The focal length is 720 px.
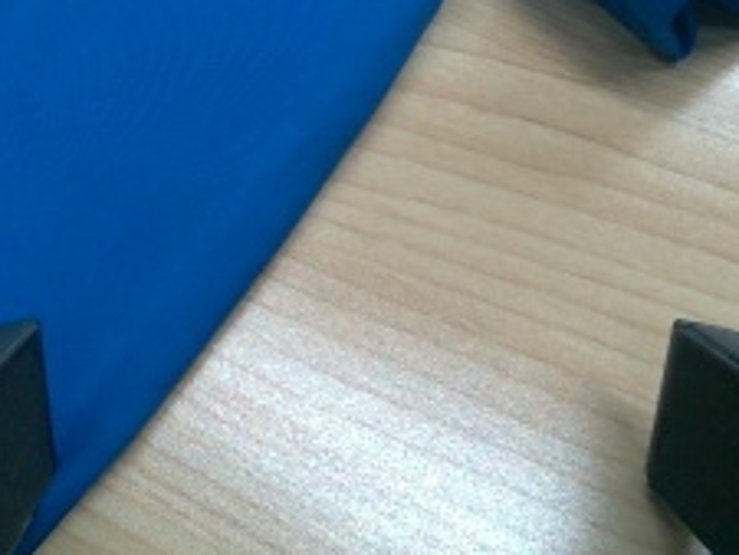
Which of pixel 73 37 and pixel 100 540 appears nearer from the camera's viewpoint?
pixel 100 540

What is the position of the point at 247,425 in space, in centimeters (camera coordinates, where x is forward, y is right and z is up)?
(10.8, -1.9, -2.3)

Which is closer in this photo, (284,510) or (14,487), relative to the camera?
(14,487)

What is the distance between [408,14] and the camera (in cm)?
15.0

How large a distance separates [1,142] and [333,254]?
0.218 ft

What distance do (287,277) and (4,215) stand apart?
52mm

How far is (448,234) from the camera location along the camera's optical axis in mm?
127

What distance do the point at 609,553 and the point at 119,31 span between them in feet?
0.426

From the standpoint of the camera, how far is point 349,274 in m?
0.122

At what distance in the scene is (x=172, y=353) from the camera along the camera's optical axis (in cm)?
11.1

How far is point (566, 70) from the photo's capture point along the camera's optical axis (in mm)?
147

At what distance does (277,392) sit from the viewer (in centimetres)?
11.1

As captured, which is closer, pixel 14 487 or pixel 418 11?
pixel 14 487

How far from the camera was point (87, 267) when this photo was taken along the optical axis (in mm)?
117

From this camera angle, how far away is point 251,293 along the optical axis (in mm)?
119

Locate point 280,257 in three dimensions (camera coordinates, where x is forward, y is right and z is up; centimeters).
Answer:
(12.3, -1.6, 0.3)

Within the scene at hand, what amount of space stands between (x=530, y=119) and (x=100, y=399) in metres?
0.093

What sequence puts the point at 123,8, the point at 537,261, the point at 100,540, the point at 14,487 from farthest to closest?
the point at 123,8 → the point at 537,261 → the point at 100,540 → the point at 14,487

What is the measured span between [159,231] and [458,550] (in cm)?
7.1

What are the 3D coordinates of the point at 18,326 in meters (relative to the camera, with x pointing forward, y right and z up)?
(0.084, -0.044, -0.006)

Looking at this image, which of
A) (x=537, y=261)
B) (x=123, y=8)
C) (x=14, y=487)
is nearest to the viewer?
(x=14, y=487)

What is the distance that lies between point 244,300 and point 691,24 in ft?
0.331

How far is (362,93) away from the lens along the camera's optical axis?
0.140 m
